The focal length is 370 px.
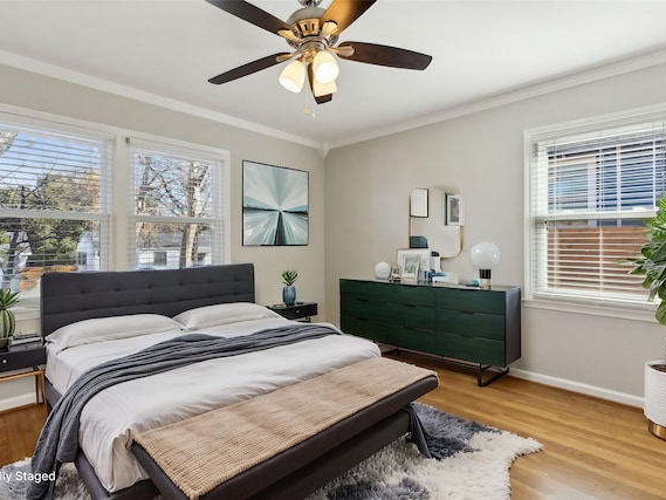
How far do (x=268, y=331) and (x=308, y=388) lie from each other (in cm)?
95

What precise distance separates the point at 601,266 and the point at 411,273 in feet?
5.61

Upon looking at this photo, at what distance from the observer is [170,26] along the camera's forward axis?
95.2 inches

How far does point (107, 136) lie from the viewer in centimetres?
325

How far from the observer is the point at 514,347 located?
3.42 m

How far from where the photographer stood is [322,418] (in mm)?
1683

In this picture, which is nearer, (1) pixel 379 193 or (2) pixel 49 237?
(2) pixel 49 237

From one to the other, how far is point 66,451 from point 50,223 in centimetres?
206

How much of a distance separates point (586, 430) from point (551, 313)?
1.07 m

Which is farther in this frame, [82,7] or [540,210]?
[540,210]

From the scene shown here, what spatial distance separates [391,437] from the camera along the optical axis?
206 centimetres

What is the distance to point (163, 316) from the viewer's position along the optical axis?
3197 millimetres

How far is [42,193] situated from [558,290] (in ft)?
14.8

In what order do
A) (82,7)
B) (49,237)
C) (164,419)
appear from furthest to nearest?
(49,237), (82,7), (164,419)

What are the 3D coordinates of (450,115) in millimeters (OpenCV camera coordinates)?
(1239, -1429, 3983)

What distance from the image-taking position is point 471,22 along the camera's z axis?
241cm

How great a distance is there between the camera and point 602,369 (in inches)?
124

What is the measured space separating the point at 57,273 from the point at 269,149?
103 inches

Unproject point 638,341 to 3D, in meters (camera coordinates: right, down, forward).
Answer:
(2.39, 0.72, 2.99)

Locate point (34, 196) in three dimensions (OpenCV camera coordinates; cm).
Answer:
(-239, -43, 291)

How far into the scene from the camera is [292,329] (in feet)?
9.71

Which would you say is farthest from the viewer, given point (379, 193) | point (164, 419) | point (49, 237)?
point (379, 193)
